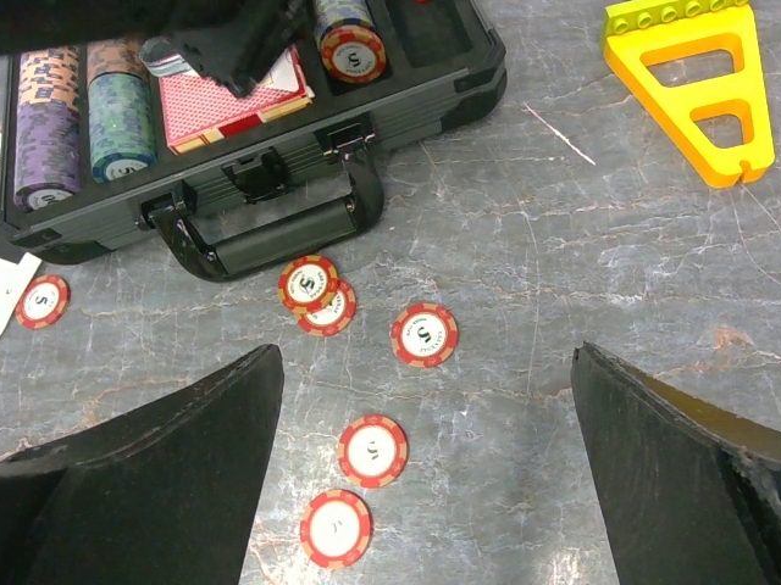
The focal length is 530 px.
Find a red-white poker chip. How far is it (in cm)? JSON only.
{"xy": [336, 530], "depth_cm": 28.3}
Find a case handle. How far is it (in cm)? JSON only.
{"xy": [303, 232], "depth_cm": 33.3}
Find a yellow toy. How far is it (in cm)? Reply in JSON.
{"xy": [659, 31], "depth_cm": 35.3}
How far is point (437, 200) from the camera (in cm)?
35.0
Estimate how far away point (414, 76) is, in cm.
31.6
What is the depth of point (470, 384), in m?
0.304
